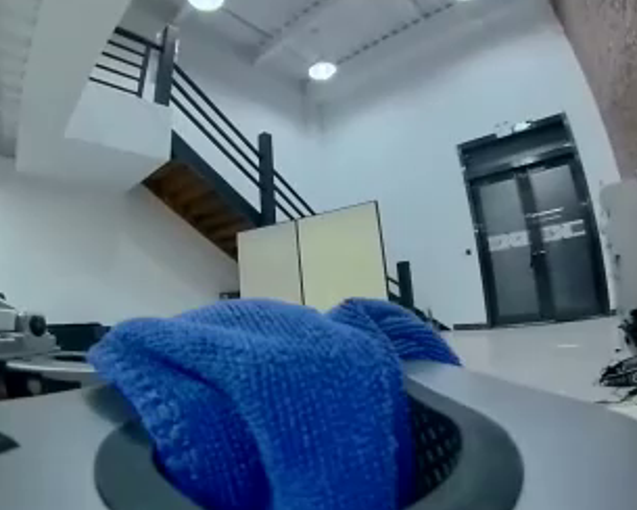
So how far away from us is the spot at pixel (487, 266) in this picture?
Roughly 5.11 metres
Next, the distance between the spot at pixel (168, 308) and the spot at pixel (318, 97).
Roughly 5.82 metres
How far away from the viewer does the spot at pixel (134, 13) sit?
Roughly 3.81 metres
Distance, the spot at pixel (466, 53) to the spot at pixel (178, 53)?
Roughly 5.37 metres
For the log: distance between the spot at pixel (80, 245) and the spot at pixel (487, 266)?
Roughly 6.14 metres
Find which of the spot at pixel (318, 97) and the spot at pixel (168, 308) lies farther from the camera.
The spot at pixel (318, 97)
Work out which of the spot at pixel (80, 245) and the spot at pixel (178, 53) is closer to the camera.
The spot at pixel (80, 245)
